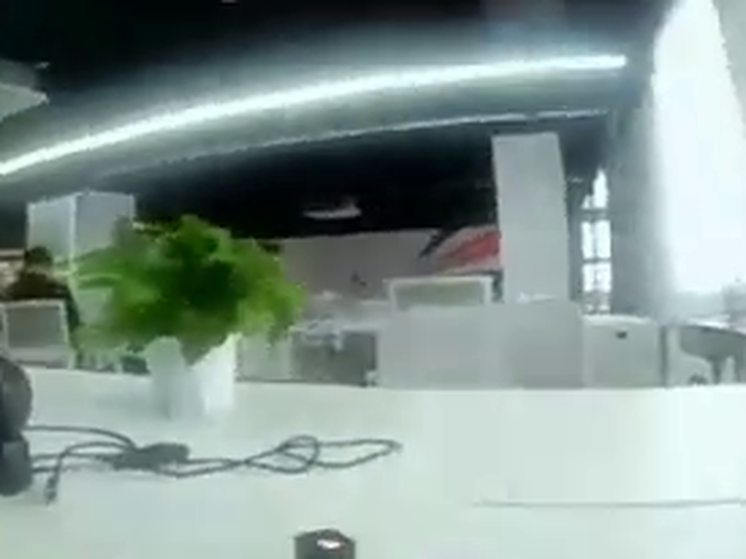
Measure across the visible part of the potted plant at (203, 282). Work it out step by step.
True size ≈ 25.3 cm
Opposite edges: (135, 351), (246, 240)
Size in the image = √((246 - 135)² + (351 - 240)²) = 157 px
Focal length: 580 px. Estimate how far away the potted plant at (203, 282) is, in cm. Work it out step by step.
Distance = focal length · true size / size in the image = 580 · 25.3 / 157 = 93.5 cm
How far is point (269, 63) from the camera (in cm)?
394.2
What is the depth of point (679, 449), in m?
0.56
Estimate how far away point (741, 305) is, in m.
2.19
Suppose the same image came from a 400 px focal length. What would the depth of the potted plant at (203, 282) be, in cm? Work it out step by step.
Distance = focal length · true size / size in the image = 400 · 25.3 / 157 = 64.5 cm
